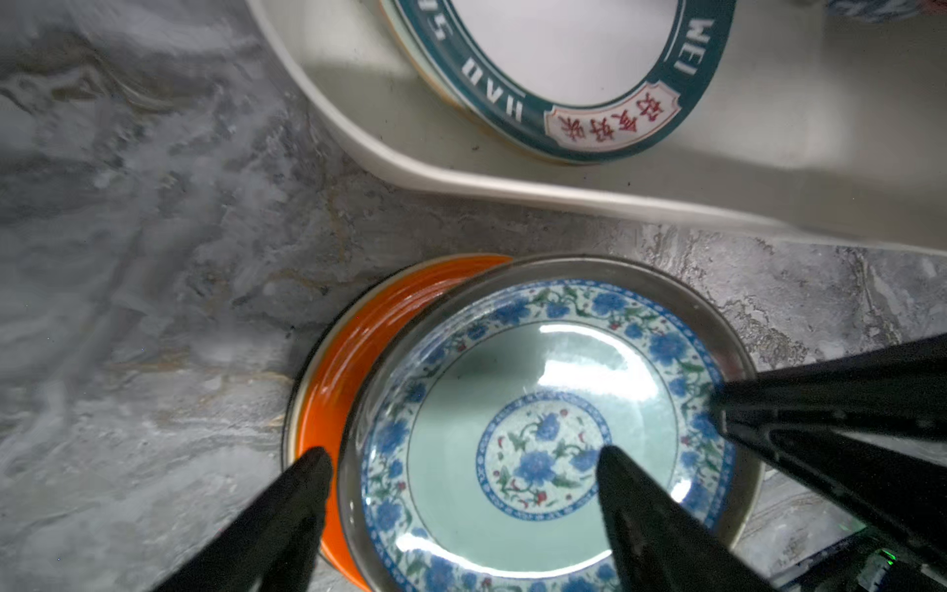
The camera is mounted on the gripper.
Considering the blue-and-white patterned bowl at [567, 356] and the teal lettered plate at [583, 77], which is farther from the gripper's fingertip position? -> The teal lettered plate.
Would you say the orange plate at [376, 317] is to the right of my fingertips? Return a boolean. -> False
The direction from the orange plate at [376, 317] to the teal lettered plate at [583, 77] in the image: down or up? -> Up.
